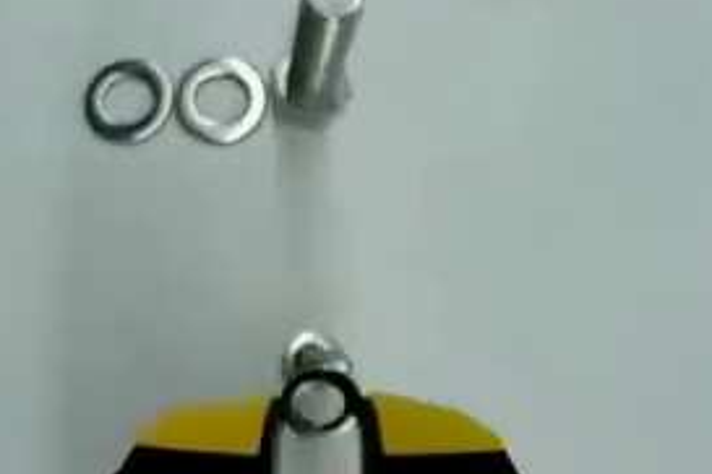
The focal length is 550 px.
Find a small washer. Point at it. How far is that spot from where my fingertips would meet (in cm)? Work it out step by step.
Where the fingertips would meet: pixel (318, 410), depth ~ 12.5 cm
Small washer: pixel (220, 69), depth ~ 21.9 cm
Forward = object depth - fingertip depth = 21.9 - 12.5 = 9.4 cm
Right of the fingertips ~ -3.7 cm
Down from the fingertips ~ -9.7 cm
Distance = sqrt(forward**2 + right**2 + down**2) = sqrt(9.4**2 + (-3.7)**2 + (-9.7)**2) = 14.0 cm
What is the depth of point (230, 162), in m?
0.207
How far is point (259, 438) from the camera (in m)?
0.087
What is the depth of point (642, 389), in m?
0.190
